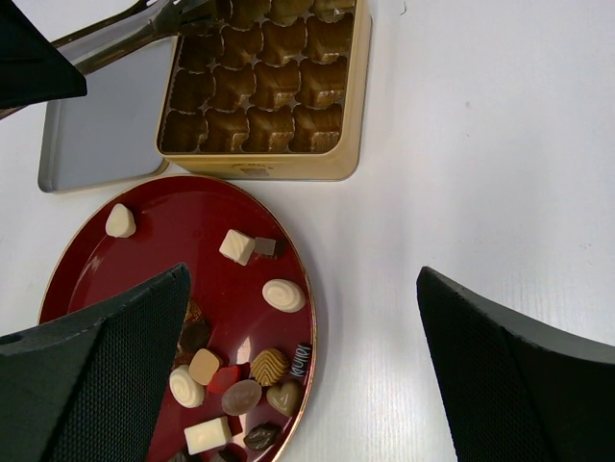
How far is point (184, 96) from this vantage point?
0.37 m

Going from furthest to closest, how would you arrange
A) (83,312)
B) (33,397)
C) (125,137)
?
(125,137), (83,312), (33,397)

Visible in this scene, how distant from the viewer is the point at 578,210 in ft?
0.92

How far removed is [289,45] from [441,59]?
0.14 meters

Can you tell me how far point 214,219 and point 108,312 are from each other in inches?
11.10

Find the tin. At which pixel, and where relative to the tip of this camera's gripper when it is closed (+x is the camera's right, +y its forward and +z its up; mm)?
[260,166], offset (-39, 182, 74)

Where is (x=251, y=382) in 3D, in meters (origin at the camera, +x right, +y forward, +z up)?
(-0.048, 0.309, -0.125)

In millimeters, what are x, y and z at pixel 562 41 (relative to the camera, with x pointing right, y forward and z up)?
(211, 310, 157)

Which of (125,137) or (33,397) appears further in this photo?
(125,137)

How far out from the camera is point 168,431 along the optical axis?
339 mm

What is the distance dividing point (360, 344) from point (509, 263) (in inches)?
5.21

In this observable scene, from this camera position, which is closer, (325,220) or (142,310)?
(142,310)

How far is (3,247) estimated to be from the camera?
1.515 ft

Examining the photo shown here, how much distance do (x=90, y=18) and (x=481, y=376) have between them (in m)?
0.63

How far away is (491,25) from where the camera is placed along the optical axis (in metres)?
0.33

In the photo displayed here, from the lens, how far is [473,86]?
1.066ft

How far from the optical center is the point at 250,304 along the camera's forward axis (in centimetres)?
34.1

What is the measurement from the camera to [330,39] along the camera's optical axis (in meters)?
0.35
